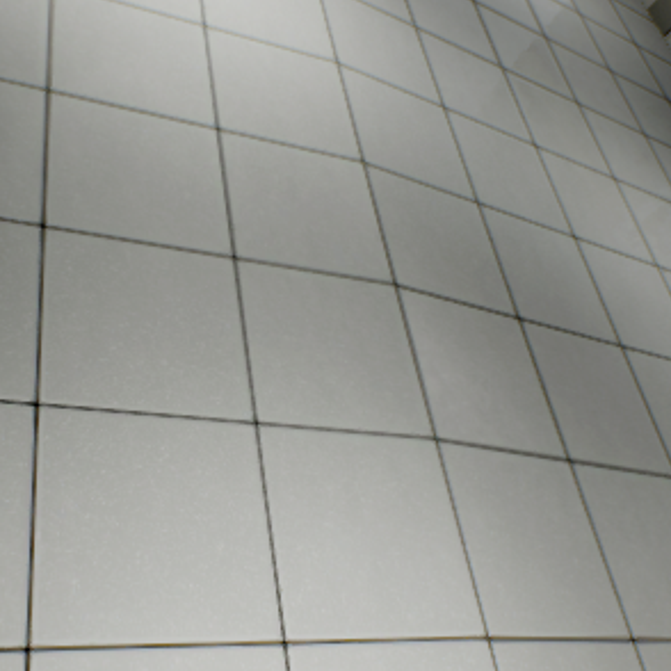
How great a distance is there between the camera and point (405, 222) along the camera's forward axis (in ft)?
7.93

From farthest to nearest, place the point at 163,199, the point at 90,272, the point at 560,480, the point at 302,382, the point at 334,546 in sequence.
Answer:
1. the point at 560,480
2. the point at 163,199
3. the point at 302,382
4. the point at 90,272
5. the point at 334,546

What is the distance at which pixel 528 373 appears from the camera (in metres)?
2.34

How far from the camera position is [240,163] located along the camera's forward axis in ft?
7.21

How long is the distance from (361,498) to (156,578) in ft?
1.78

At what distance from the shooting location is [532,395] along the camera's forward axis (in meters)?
2.29

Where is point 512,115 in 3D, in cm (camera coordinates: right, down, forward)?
(71, -91, 334)

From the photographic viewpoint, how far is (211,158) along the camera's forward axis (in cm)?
215

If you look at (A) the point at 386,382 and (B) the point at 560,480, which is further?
(B) the point at 560,480

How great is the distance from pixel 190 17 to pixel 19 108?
82 cm

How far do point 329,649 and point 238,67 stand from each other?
1.84 m

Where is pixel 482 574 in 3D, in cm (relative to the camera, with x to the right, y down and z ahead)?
(34, 57, 177)

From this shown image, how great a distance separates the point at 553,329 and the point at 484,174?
2.27ft

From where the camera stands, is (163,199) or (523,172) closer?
(163,199)

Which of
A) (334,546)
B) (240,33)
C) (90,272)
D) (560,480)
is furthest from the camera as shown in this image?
(240,33)

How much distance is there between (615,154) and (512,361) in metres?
1.85

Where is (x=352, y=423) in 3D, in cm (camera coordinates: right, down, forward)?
(3, 22, 183)

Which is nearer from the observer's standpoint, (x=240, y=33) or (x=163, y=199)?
(x=163, y=199)

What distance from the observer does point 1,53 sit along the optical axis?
6.55 ft

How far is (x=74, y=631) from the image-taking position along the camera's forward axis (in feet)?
4.08

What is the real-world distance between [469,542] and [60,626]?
99 centimetres

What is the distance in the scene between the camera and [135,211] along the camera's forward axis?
1.90 metres

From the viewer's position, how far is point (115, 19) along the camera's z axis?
2312mm
